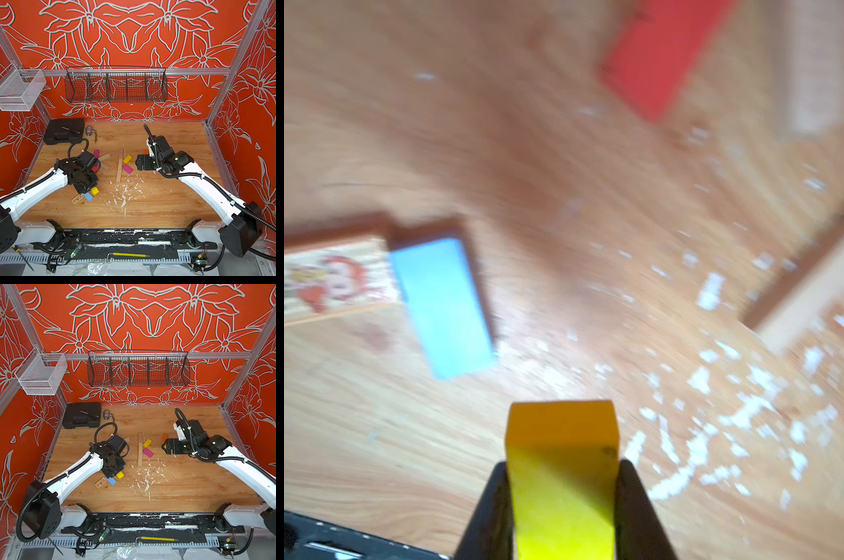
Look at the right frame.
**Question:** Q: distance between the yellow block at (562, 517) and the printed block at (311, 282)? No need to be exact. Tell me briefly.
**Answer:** 13 cm or so.

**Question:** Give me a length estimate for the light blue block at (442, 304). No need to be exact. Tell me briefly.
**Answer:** 6 cm end to end.

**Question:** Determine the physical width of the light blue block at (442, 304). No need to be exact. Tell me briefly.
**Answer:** Approximately 3 cm.

